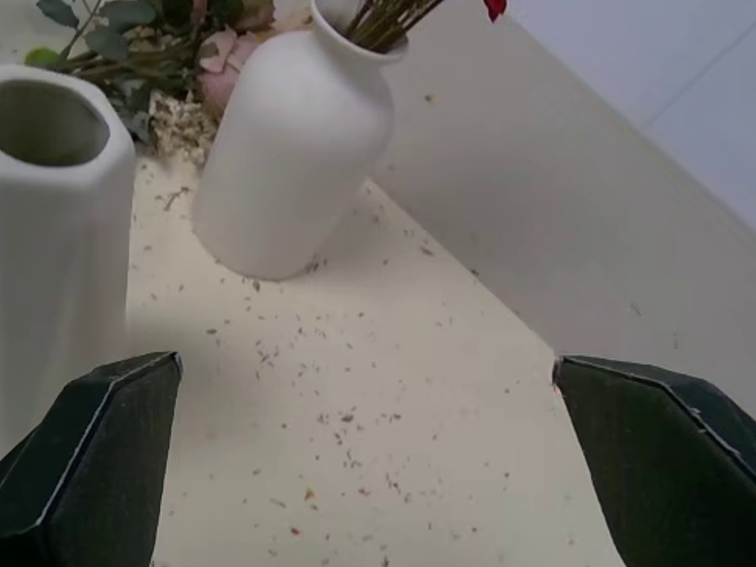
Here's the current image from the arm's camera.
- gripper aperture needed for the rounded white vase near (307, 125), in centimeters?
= 7.1
